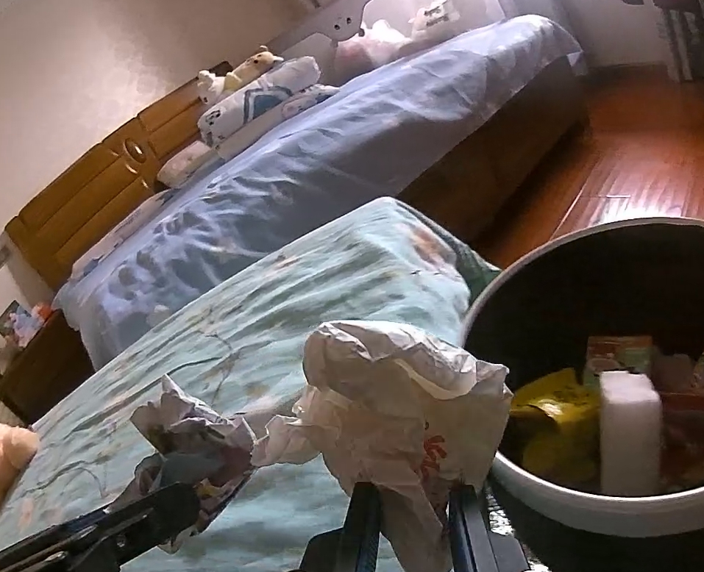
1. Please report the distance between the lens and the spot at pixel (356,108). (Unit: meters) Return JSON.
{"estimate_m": 0.947}
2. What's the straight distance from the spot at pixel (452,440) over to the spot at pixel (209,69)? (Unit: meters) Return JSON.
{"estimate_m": 3.332}
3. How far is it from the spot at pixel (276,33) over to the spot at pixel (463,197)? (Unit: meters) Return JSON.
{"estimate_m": 2.802}
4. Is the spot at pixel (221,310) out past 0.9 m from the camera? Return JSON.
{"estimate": false}
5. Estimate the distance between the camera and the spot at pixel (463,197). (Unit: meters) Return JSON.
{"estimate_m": 1.135}
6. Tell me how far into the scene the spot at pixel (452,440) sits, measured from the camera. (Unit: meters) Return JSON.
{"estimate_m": 0.107}
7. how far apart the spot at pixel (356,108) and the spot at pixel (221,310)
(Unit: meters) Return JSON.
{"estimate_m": 0.661}
